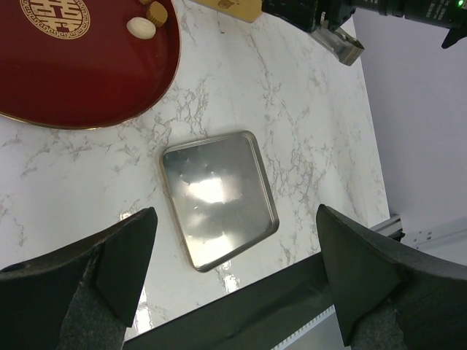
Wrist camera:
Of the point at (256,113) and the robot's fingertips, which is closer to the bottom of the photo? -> The robot's fingertips are closer to the bottom edge than the point at (256,113).
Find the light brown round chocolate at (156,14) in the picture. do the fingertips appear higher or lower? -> In the picture, the fingertips appear lower than the light brown round chocolate at (156,14).
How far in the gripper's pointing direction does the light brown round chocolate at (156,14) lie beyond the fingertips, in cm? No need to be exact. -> 35 cm more.
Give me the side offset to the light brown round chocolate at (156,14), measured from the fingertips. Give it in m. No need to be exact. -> About 0.11 m left, I think.
